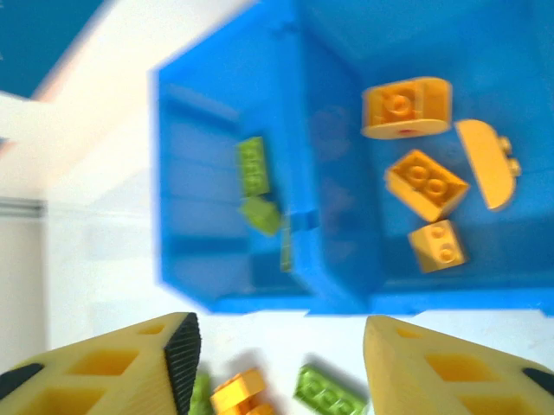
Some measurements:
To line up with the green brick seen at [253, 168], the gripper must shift left.
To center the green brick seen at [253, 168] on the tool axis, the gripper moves 2.8 cm left and 5.6 cm down.
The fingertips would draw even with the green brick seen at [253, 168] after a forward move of 28.1 cm.
